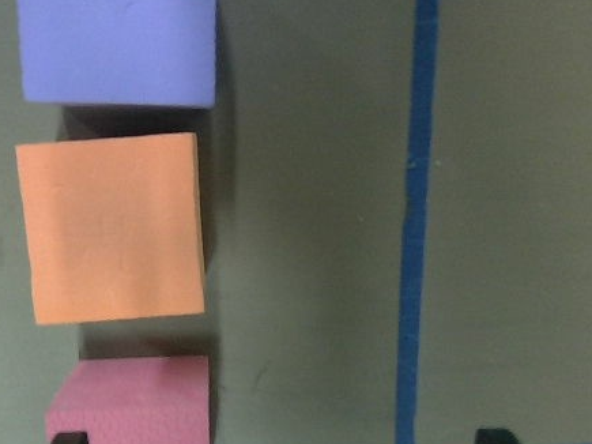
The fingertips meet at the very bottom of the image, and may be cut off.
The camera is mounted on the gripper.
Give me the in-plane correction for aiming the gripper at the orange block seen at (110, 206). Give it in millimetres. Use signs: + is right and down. (-55, -53)
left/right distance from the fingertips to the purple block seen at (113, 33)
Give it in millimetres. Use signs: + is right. -50
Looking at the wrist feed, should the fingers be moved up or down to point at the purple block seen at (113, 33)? up
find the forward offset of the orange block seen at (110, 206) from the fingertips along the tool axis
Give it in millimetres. 65
